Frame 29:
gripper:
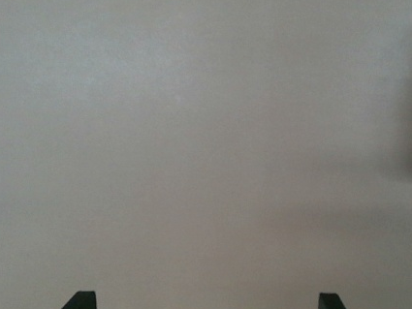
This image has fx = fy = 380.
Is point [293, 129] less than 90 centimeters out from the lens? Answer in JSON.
{"value": true}
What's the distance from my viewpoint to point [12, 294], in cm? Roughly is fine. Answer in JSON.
{"value_cm": 68}
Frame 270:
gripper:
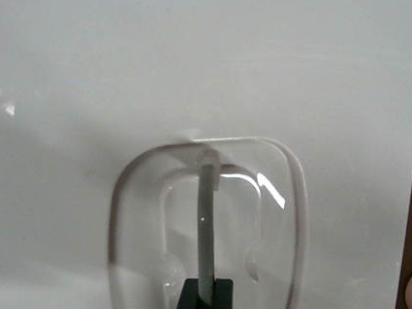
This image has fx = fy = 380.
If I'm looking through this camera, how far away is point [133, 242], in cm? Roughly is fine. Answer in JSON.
{"value_cm": 18}
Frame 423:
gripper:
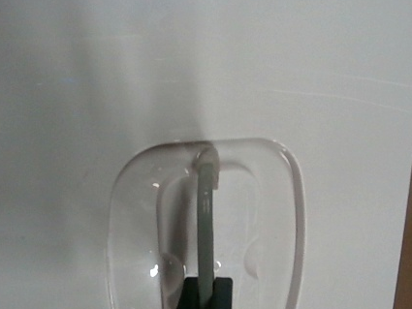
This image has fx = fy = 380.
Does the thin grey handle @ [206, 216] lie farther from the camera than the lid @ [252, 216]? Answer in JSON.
{"value": false}
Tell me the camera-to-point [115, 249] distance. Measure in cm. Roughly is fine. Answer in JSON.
{"value_cm": 19}
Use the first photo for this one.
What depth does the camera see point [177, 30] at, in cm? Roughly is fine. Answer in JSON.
{"value_cm": 60}
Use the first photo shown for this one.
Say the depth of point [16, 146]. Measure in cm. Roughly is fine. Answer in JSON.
{"value_cm": 65}
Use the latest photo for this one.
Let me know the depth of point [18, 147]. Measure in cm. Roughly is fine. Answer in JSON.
{"value_cm": 17}
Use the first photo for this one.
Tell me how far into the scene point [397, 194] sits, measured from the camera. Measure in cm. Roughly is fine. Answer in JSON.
{"value_cm": 60}
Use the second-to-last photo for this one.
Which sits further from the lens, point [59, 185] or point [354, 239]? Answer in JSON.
{"value": "point [354, 239]"}
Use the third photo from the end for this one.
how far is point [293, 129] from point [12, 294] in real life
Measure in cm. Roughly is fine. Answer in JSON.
{"value_cm": 57}
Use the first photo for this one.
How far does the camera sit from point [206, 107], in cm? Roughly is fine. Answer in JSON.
{"value_cm": 61}
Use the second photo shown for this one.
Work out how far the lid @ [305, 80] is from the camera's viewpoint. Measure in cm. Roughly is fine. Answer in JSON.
{"value_cm": 17}
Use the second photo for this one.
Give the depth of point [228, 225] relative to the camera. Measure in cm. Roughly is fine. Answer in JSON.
{"value_cm": 19}
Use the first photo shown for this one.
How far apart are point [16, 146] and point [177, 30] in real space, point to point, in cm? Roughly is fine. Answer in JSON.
{"value_cm": 33}
